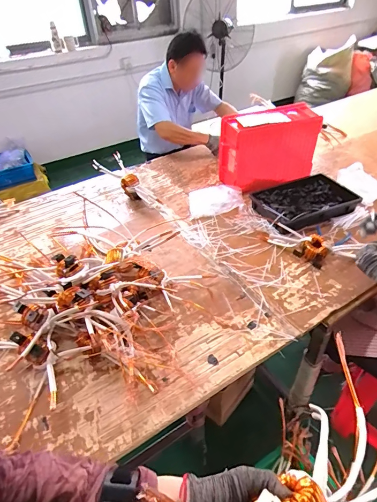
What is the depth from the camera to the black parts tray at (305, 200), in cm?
136.0
